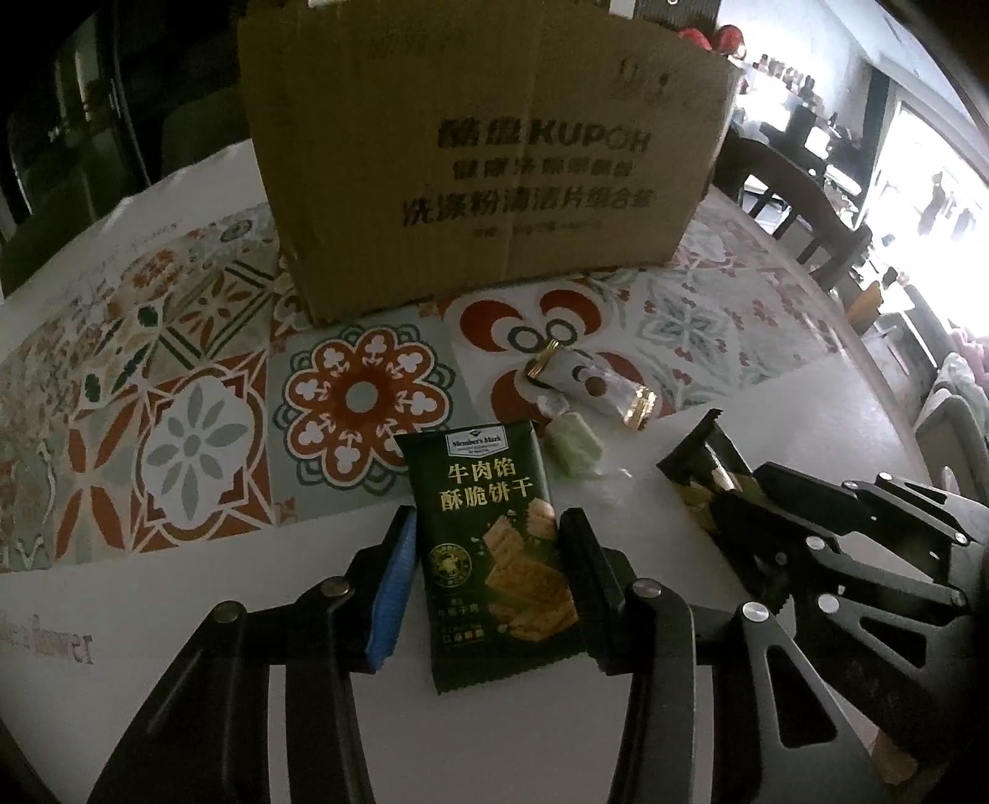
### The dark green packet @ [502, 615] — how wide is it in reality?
roughly 4.2 centimetres

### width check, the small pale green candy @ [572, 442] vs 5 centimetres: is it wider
nope

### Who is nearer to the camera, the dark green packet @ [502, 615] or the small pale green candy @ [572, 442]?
the dark green packet

